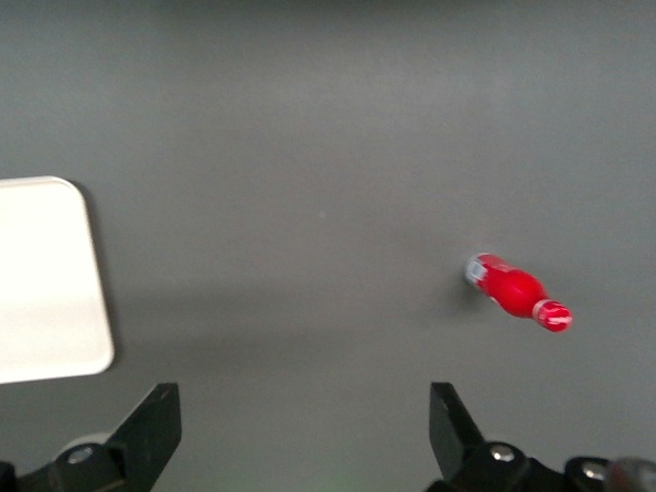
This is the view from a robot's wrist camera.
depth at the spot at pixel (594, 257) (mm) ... 598
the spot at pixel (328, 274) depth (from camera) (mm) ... 577
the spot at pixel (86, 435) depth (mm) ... 597
